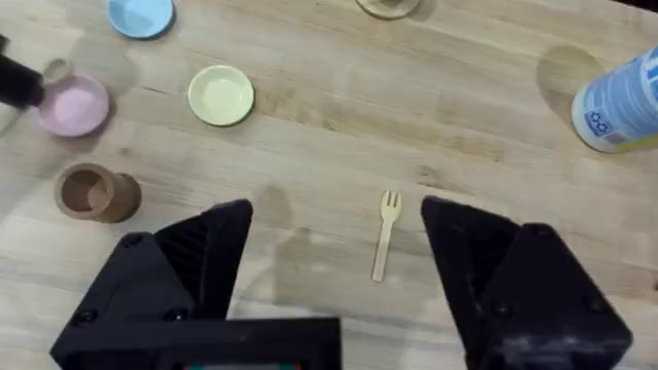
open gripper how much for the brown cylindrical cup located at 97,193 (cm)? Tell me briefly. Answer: Approximately 5.5 centimetres.
